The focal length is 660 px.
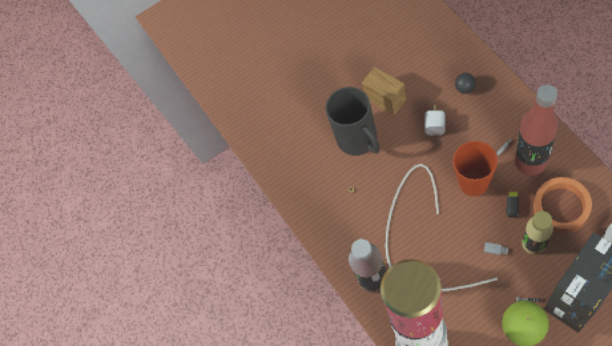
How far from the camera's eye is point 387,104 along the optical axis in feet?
4.120

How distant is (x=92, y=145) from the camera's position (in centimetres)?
215.0

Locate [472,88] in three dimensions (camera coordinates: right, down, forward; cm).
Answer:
(31.7, -16.1, 124.1)

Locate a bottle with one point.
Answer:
(367, 265)

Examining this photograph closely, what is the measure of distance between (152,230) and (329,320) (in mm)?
593

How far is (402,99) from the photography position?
1269 mm

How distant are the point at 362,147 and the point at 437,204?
0.576ft

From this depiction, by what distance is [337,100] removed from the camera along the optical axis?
1.213 m

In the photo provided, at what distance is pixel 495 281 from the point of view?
109.9cm

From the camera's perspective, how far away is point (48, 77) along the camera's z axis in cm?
229.7

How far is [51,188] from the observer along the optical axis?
2.114 meters

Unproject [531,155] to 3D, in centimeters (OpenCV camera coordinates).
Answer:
(38.5, -3.2, 109.8)

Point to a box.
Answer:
(587, 282)

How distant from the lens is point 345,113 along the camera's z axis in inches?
49.66
